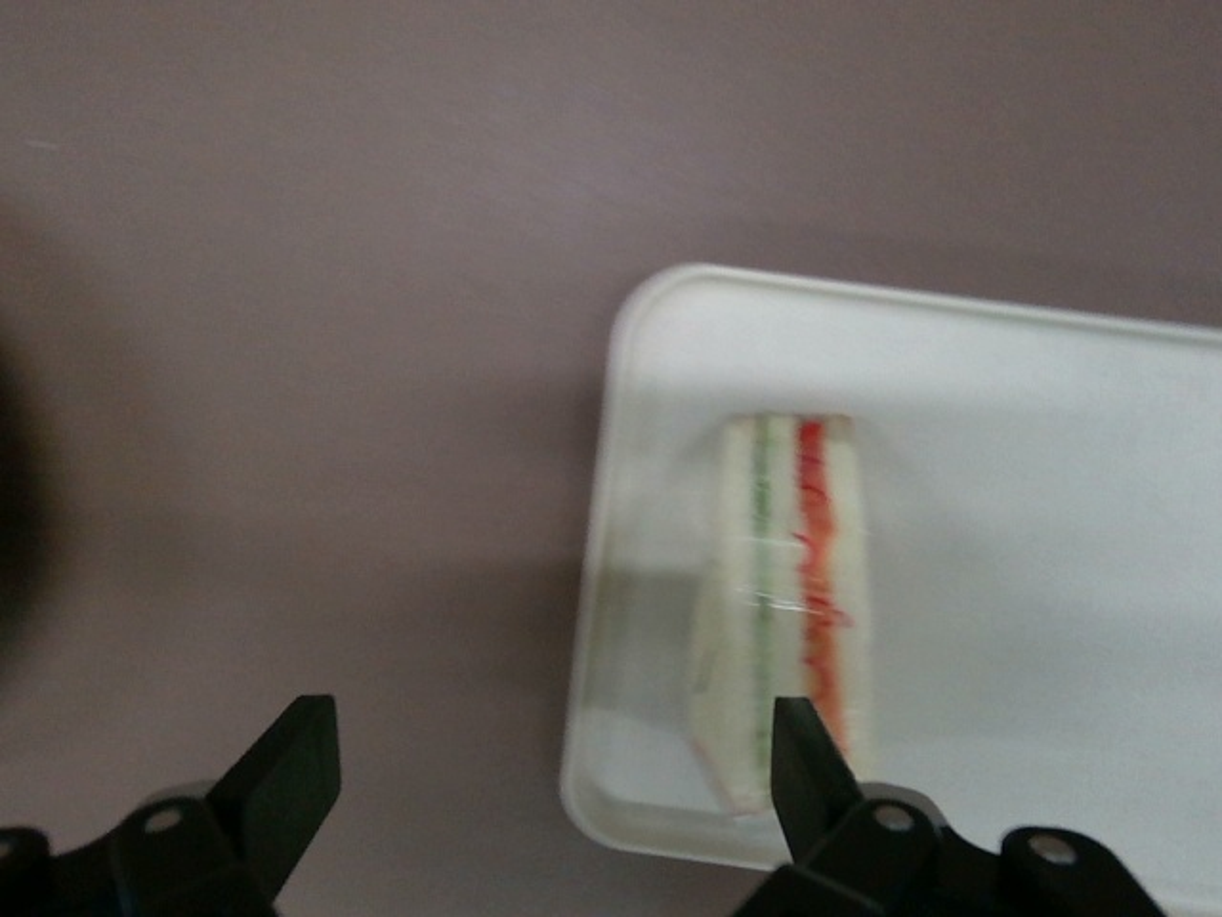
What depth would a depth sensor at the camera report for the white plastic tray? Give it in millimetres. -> Approximately 298 millimetres
